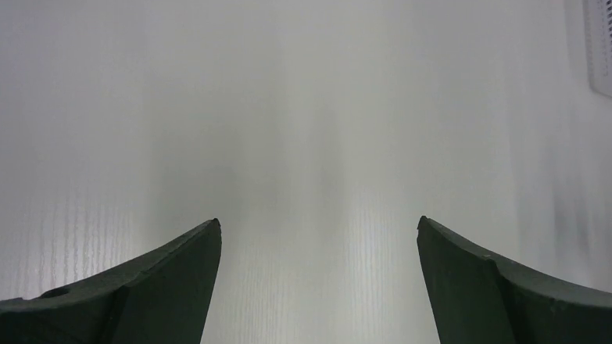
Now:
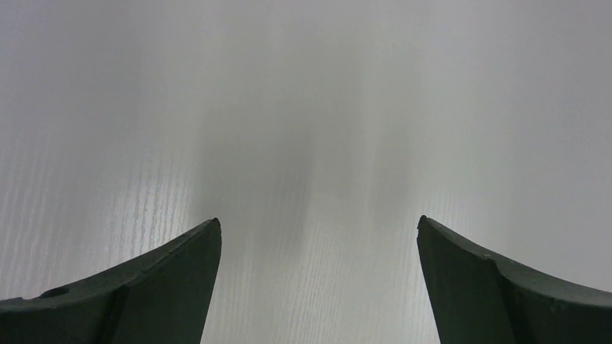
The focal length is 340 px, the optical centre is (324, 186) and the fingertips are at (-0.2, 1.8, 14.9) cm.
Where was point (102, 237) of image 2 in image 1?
[30, 260]
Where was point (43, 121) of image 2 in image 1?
out of view
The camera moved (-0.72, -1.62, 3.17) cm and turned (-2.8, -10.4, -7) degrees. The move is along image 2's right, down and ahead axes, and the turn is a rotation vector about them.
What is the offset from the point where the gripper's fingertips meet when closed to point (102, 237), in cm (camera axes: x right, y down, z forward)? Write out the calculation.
Same point in image 1: (30, 260)
Lens distortion: small
Corrected for the turn = (30, 260) rotated by (2.8, 10.4, 7) degrees = (121, 207)
Disparity in y = 207 - 237 = -30 px
Pixels from centre = 207 - 186 = 21 px
Depth = (focal length × move down - pixels from centre × move ahead) / disparity = (340 × (-1.62) - 21 × 3.17) / (-30) = (-550.8 - 66.57) / (-30) = -617.37 / (-30) = 20.6 cm
Right of the camera ≈ -13.7 cm
Down from the camera ≈ 3.1 cm
From the fingertips = (right, down, depth) - fingertips = (-13.7, 3.1, 20.6) - (-0.2, 1.8, 14.9) = (-13.5, 1.3, 5.7) cm
Between the fingers? no
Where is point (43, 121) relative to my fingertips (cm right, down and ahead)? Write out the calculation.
Same point in image 1: out of view, so can't triangulate
Depth by eye ≈ 19.7 cm
Right of the camera ≈ -16.5 cm
Down from the camera ≈ -3.8 cm
From the fingertips = (right, down, depth) - fingertips = (-16.5, -3.8, 19.7) - (-0.2, 1.8, 14.9) = (-16.3, -5.6, 4.8) cm
Between the fingers? no
